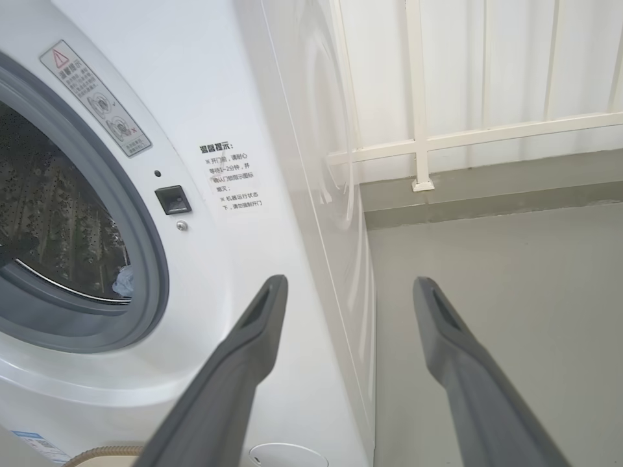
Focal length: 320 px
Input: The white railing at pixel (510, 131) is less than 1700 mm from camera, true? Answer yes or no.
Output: Yes
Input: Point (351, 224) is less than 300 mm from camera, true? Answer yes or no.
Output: No
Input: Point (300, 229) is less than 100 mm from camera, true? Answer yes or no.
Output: No
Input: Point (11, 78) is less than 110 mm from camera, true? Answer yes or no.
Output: No
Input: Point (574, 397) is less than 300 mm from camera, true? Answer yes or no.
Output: No
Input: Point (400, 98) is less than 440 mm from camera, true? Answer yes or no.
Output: No
